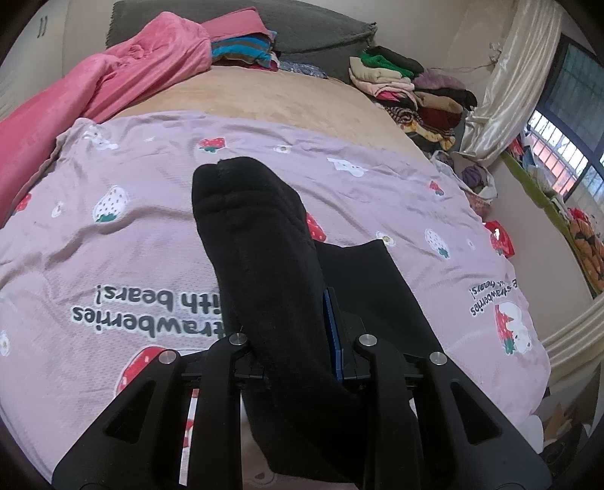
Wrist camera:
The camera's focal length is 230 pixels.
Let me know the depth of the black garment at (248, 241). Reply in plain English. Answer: Depth: 92 millimetres.
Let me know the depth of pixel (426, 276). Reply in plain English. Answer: Depth: 346 millimetres.
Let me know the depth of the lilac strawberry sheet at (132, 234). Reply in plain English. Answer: Depth: 236 millimetres.
